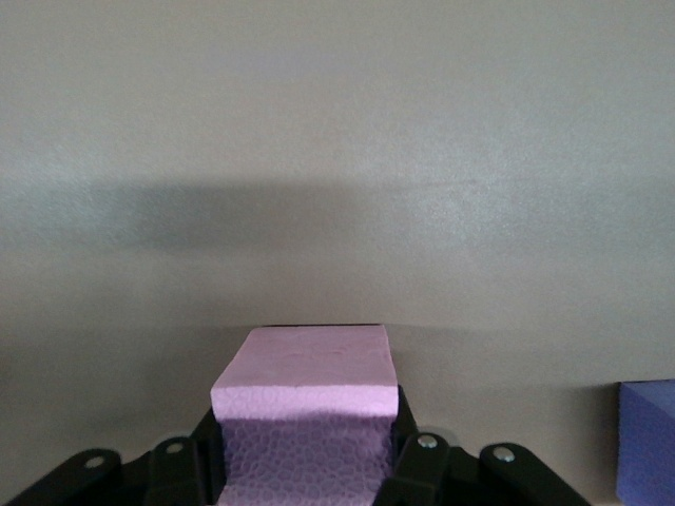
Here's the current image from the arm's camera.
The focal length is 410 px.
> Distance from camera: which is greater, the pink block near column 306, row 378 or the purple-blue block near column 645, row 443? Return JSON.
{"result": "purple-blue block"}
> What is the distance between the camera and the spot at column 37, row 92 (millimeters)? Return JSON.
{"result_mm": 179}
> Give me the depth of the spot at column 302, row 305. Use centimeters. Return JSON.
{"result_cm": 18.9}
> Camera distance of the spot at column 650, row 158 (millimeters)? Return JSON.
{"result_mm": 179}
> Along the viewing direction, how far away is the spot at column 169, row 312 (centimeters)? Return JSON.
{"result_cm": 19.0}
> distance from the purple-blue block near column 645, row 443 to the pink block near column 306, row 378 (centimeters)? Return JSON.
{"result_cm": 15.4}
